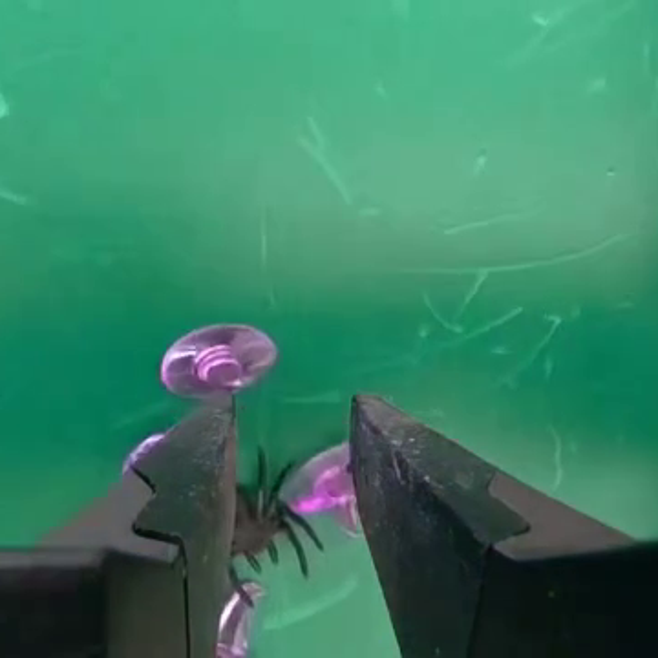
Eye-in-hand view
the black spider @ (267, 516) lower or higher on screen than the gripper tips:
lower
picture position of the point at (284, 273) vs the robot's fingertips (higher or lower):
higher
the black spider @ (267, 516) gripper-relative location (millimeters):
left 7; down 31; forward 15
